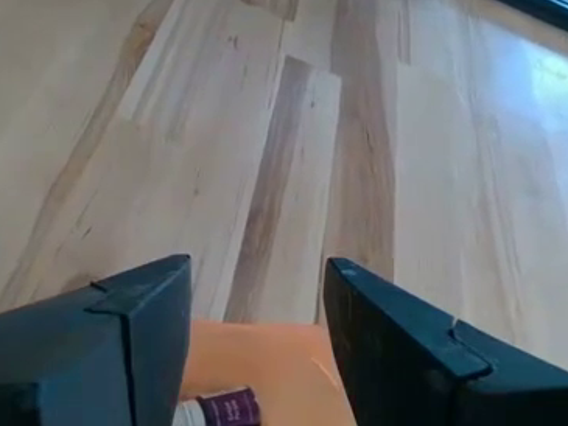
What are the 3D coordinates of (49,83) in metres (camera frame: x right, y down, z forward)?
(-0.130, -0.072, 0.261)

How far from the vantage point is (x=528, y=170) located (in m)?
0.393

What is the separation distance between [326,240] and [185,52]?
15.0cm

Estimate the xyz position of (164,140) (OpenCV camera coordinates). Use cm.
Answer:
(-6.7, -4.0, 27.3)

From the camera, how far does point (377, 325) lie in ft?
0.271

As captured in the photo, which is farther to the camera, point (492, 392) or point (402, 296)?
point (402, 296)

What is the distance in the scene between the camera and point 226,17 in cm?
35.2

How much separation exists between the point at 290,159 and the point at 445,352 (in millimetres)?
241

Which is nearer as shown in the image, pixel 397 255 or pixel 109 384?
pixel 109 384

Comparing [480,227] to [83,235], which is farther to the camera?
[480,227]

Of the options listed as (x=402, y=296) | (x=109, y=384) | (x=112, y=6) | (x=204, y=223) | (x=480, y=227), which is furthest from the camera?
(x=480, y=227)

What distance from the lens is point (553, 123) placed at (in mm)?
445

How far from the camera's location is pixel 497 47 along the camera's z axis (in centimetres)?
47.9

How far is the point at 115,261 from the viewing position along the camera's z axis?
0.739 feet

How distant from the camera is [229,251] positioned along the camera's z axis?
0.254m

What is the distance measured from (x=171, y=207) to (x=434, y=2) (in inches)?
14.19

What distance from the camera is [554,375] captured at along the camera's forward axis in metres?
0.066

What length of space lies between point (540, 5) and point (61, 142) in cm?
50.7

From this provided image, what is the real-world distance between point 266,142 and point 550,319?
196 millimetres

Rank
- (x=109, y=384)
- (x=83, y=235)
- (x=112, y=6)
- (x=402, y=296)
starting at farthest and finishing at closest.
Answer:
(x=112, y=6), (x=83, y=235), (x=402, y=296), (x=109, y=384)

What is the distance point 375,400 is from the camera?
0.085m

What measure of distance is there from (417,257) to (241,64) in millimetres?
165

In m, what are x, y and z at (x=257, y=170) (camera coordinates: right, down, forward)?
(-0.016, -0.025, 0.289)
